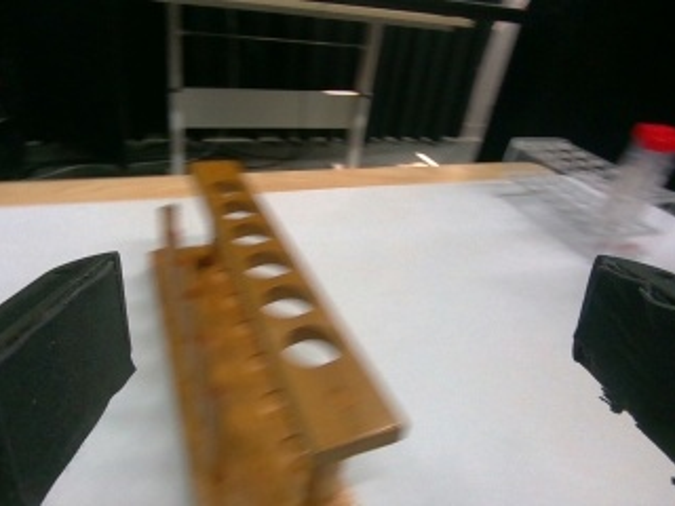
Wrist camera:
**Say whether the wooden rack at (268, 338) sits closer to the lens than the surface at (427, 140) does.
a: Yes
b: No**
a

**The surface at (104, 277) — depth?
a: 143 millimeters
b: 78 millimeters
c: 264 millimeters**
b

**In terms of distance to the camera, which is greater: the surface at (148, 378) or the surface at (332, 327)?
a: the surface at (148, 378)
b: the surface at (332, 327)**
a

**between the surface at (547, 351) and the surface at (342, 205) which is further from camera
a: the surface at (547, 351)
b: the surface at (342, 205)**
b

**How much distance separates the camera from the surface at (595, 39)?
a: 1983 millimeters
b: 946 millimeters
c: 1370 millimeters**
c

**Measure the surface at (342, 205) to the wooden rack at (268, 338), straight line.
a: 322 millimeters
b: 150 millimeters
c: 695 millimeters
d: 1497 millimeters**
a

